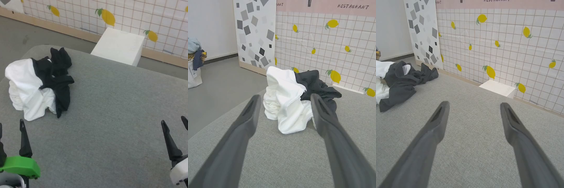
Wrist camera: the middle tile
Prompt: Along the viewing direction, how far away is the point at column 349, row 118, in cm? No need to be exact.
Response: 34 centimeters or so.

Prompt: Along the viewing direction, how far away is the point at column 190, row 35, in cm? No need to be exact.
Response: 139 centimeters or so.

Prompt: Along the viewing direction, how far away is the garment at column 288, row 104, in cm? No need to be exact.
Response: 29 centimeters or so.

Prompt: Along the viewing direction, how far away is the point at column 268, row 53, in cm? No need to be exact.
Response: 127 centimeters or so.

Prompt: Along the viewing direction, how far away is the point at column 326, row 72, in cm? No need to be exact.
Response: 103 centimeters or so.

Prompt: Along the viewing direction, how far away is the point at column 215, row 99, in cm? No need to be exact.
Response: 107 centimeters or so.

